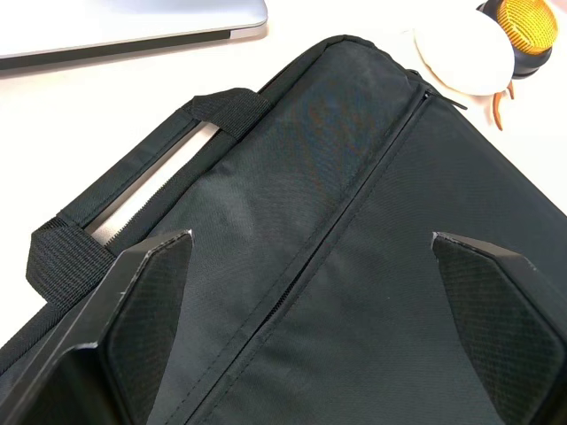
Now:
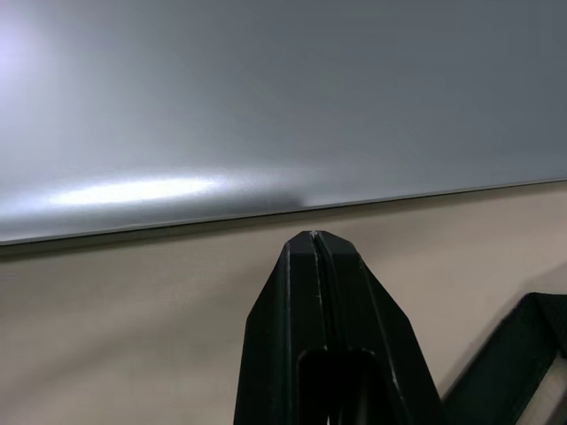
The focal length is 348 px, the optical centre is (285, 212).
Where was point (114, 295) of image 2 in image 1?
out of view
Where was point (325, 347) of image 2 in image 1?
on the gripper
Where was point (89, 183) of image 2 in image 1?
out of view
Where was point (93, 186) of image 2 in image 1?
out of view
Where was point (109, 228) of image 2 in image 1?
out of view
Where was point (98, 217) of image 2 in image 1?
out of view
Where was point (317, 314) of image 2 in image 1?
on the gripper
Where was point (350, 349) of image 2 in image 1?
on the gripper
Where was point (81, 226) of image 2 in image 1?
out of view
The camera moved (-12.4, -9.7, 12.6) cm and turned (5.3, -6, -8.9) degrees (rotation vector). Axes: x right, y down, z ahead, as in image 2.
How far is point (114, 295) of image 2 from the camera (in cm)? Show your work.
Same point in image 1: out of view, so can't triangulate
Depth ≈ 9.8 cm
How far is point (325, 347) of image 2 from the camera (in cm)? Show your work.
Same point in image 1: it moves with the camera, so can't triangulate
Depth ≈ 5.8 cm
